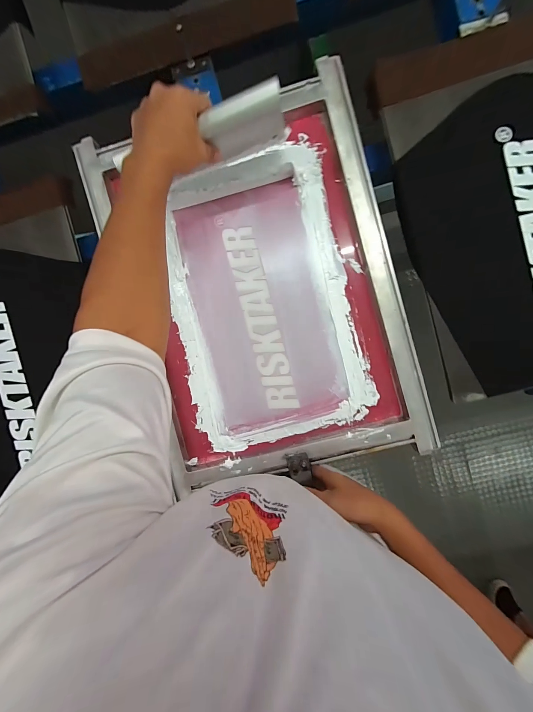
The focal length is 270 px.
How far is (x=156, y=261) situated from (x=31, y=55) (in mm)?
645

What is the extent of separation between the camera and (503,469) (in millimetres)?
1331

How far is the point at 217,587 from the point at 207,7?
84.2cm

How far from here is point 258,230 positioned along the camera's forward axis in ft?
1.588

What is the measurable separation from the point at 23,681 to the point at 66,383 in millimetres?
169

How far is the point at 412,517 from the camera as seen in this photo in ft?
4.557

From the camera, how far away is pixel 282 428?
50.3 cm

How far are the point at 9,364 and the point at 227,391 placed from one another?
1.441ft

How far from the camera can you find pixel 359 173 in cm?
43.6

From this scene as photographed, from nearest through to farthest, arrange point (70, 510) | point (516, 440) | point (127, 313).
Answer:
point (70, 510) < point (127, 313) < point (516, 440)

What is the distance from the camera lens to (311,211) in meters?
0.475

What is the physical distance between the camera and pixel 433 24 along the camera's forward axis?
46.4 centimetres

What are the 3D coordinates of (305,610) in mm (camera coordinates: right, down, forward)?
(27, 179, 193)

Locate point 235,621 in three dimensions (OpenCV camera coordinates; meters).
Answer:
(-0.019, 0.158, 0.163)

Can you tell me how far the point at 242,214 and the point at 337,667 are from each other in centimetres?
55.6

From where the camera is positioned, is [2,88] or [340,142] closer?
[340,142]

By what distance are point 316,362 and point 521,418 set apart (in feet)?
4.427

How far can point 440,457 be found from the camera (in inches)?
52.01

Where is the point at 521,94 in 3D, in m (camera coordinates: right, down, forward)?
(0.465, -0.478, 0.488)

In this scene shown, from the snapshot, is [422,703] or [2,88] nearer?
[422,703]

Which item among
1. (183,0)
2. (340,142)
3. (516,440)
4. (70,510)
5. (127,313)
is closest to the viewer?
(70,510)

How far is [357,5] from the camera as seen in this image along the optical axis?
1.663 feet

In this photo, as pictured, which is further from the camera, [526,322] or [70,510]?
[526,322]
